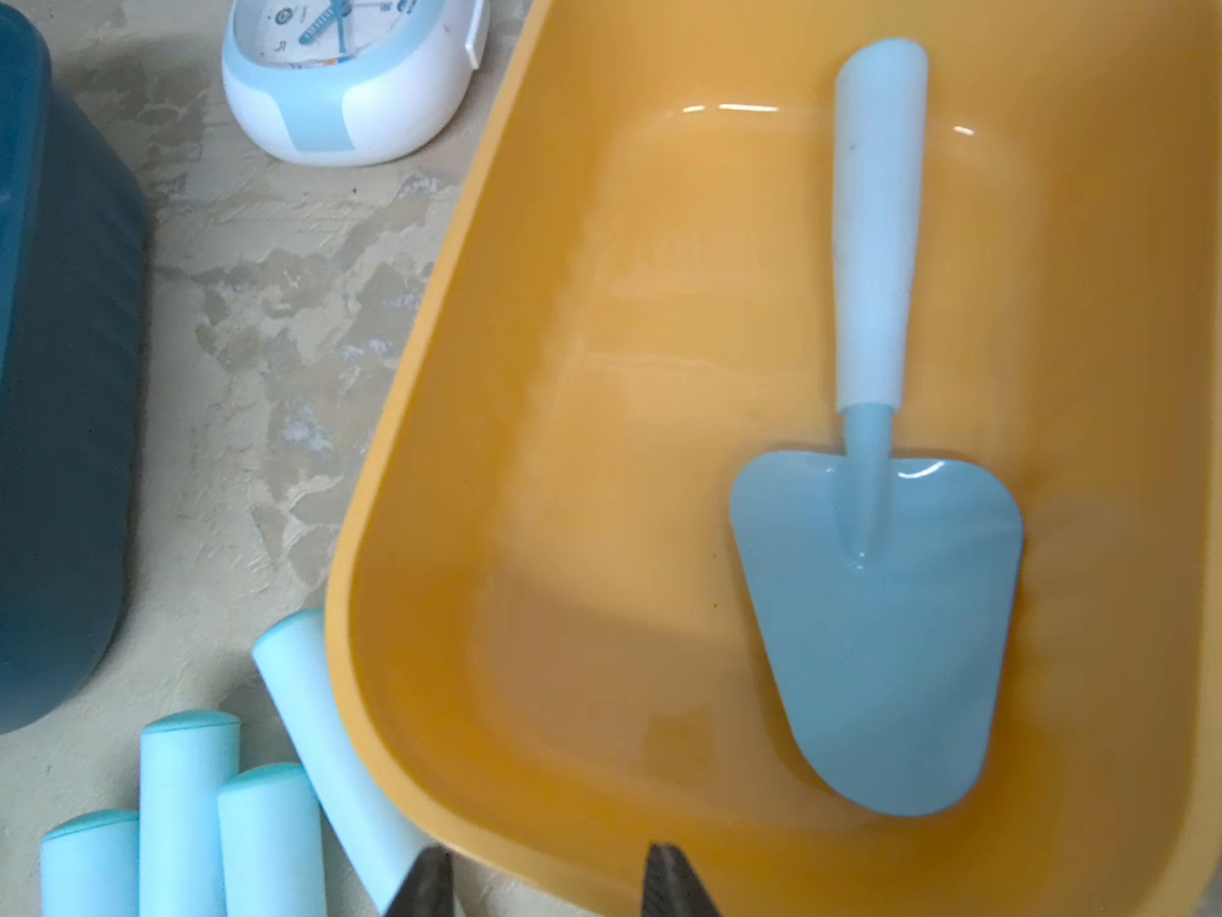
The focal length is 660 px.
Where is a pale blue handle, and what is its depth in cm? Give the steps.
Pixel: (882, 77)
Endpoints: (862, 403), (884, 41)
Size in pixels = √((884 − 862)² + (403 − 41)²) = 363 px
Real size ≈ 10.2 cm
Distance = focal length × real size / size in pixels = 660 × 10.2 / 363 = 18.5 cm
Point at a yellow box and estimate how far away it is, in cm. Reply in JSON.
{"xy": [546, 647], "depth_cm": 19.4}
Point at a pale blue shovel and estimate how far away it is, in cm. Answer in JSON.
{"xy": [876, 542], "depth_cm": 17.4}
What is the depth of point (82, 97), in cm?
31.2
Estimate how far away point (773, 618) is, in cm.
17.5
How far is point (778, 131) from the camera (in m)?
0.23
